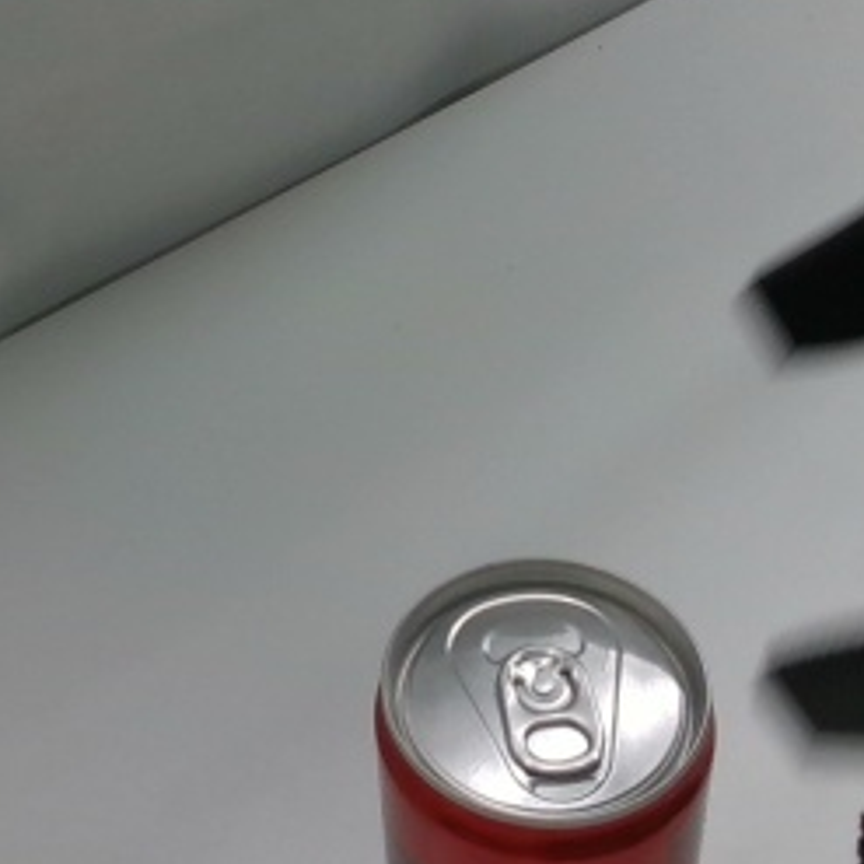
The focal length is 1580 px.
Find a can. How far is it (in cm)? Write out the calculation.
Pixel: (543, 697)
Endpoints: (383, 771), (708, 771)
Apparent size = 708 - 383 = 325 px
Real size: about 4.7 cm
Depth = focal length * real size / apparent size = 1580 * 4.7 / 325 = 22.8 cm
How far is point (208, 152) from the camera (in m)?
0.563
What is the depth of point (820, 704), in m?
0.240
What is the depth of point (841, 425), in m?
0.471
